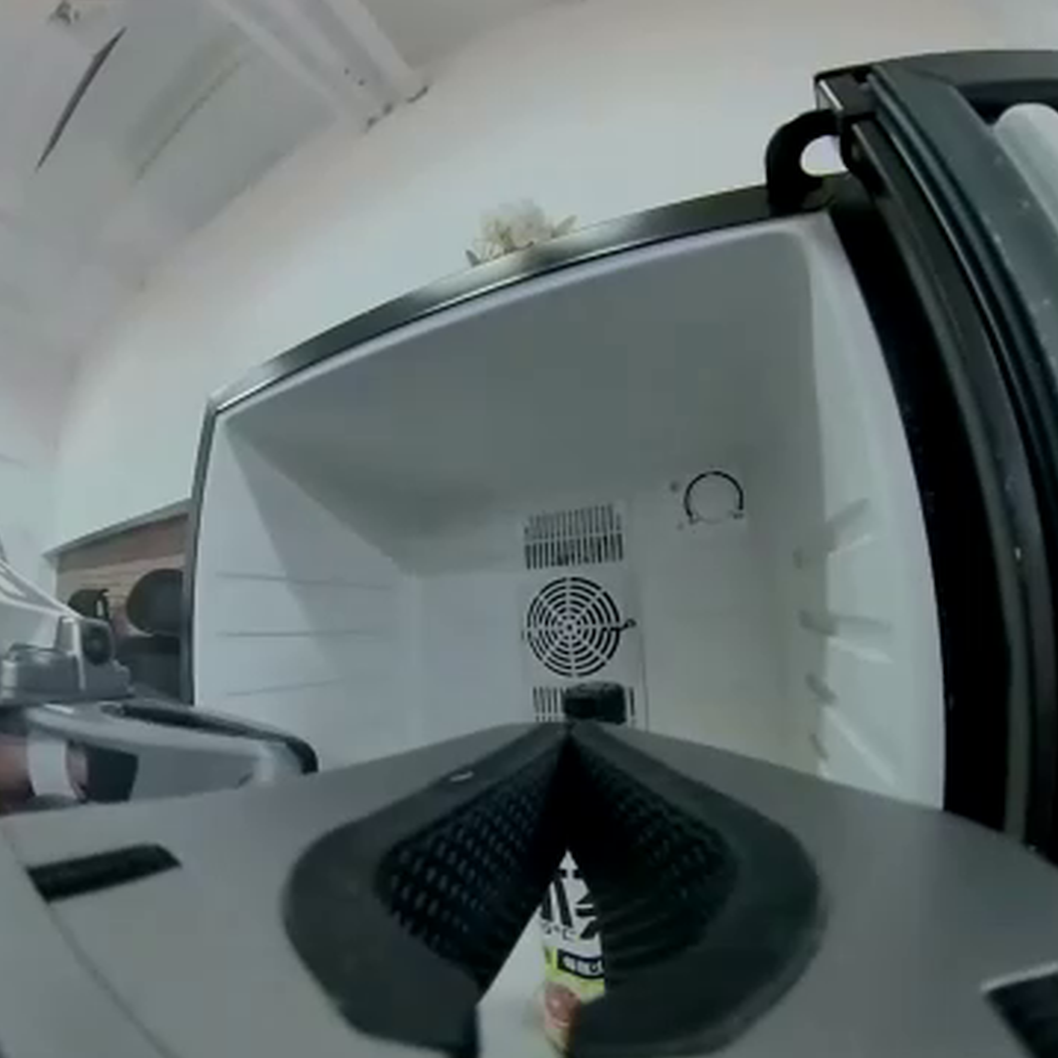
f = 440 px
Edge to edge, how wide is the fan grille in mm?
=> 82
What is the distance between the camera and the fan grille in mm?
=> 362
